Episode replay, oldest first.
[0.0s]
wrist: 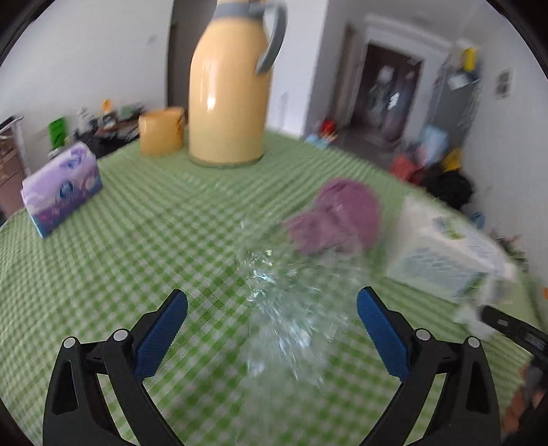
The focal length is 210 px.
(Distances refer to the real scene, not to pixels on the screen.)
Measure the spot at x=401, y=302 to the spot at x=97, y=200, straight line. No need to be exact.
40 centimeters
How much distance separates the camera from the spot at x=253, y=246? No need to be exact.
21 centimeters
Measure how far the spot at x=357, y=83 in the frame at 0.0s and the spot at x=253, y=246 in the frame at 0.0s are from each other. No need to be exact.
470 centimeters
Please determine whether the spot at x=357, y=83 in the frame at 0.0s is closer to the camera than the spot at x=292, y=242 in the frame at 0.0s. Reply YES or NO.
NO
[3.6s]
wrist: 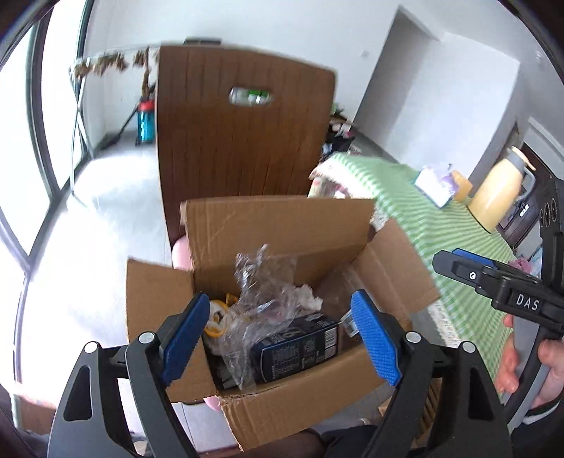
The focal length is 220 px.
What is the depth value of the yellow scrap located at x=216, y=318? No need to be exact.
26 centimeters
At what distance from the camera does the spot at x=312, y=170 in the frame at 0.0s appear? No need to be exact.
36 centimeters
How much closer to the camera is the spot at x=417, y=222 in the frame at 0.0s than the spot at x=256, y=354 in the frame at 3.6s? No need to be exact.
9 centimeters
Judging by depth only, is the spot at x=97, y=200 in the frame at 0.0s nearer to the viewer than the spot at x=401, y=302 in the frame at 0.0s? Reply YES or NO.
NO
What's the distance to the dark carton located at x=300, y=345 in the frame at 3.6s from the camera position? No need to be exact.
27 centimeters
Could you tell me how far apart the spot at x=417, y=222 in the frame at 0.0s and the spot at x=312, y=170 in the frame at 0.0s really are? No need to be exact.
22 centimeters
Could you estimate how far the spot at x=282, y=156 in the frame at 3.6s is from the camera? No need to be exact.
48 centimeters
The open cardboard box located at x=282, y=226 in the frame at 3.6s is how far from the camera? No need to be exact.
29 centimeters
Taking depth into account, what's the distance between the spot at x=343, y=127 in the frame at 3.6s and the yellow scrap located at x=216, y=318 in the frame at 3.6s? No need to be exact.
257 centimeters
